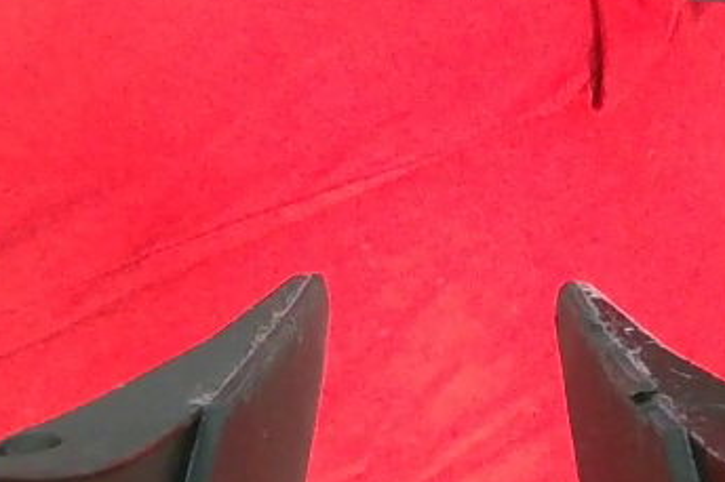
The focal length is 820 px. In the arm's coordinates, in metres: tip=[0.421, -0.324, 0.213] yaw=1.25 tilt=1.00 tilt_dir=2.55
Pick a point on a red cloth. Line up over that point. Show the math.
Red cloth: pixel (49, 175)
Going straight down, the gripper lands at: (260, 275)
Gap right in the image ≈ -0.077 m
Gap up in the image ≈ 0.036 m
Image right, in the arm's axes = (cos(yaw), sin(yaw)) = (cos(1.25), sin(1.25)) = (0.315, 0.949)
Image up, in the arm's axes = (-sin(yaw), cos(yaw)) = (-0.949, 0.315)
Move = gap right × image right + gap up × image up = -0.077 × (0.315, 0.949) + 0.036 × (-0.949, 0.315) = (-0.058, -0.062) m
New position = tip + move = (0.421, -0.324) + (-0.058, -0.062) = (0.363, -0.386) m
Distance to move = √((-0.058)² + (-0.062)²) = 0.085 m
Lined up before moving (within 0.02 m)? 0.085 ≥ 0.02, so no
